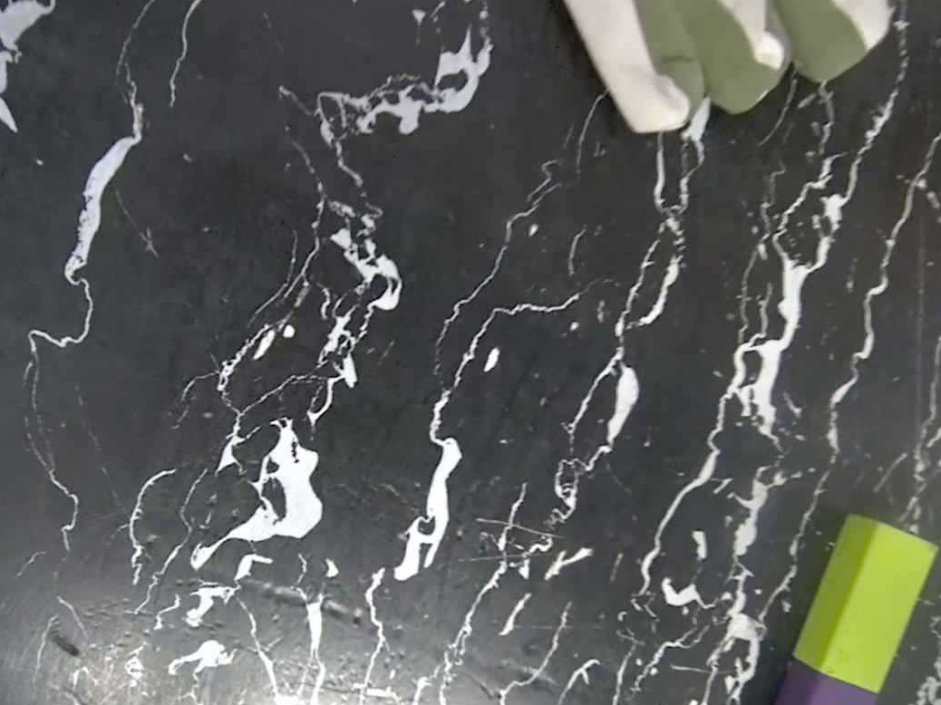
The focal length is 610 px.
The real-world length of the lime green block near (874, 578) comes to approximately 6 cm.
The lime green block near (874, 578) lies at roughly 24 cm from the camera.
